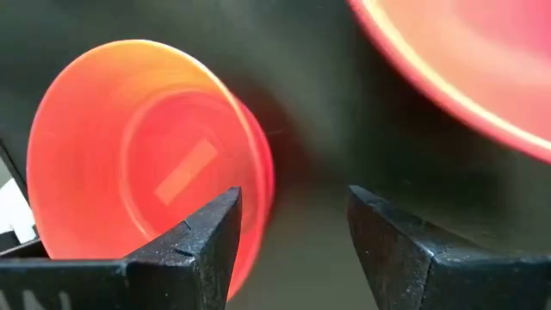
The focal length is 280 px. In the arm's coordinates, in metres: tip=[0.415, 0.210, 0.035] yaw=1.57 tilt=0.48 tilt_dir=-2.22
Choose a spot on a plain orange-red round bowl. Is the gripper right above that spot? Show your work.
Plain orange-red round bowl: at (467, 46)
Spot straight below the gripper: (321, 187)
Offset right in the picture ≈ 0.057 m
Offset up in the picture ≈ 0.059 m
Picture right, in the arm's axes = (cos(yaw), sin(yaw)) = (cos(1.57), sin(1.57)) = (0.001, 1.000)
Picture up, in the arm's axes = (-sin(yaw), cos(yaw)) = (-1.000, 0.001)
Move = offset right · picture right + offset up · picture up = 0.057 · (0.001, 1.000) + 0.059 · (-1.000, 0.001) = (-0.059, 0.057) m
New position = tip + move = (0.415, 0.210) + (-0.059, 0.057) = (0.356, 0.267) m
Length of the move = √((-0.059)² + 0.057²) = 0.082 m
Lined up (within 0.02 m)? 0.082 ≥ 0.02, so no
